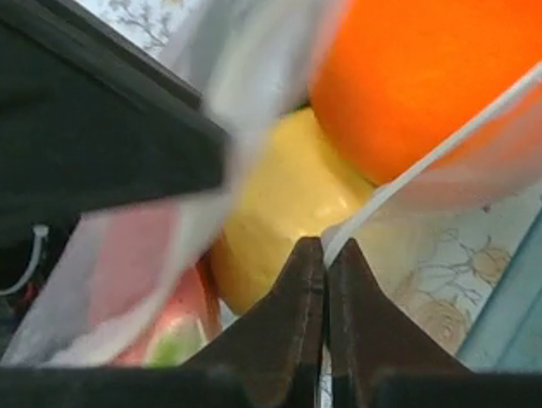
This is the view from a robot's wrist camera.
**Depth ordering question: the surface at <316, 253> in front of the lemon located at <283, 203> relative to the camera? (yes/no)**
yes

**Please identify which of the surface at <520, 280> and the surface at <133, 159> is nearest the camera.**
surface at <133, 159>

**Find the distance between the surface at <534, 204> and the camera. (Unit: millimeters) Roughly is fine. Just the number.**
301

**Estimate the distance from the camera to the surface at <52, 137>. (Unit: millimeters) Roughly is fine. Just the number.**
119

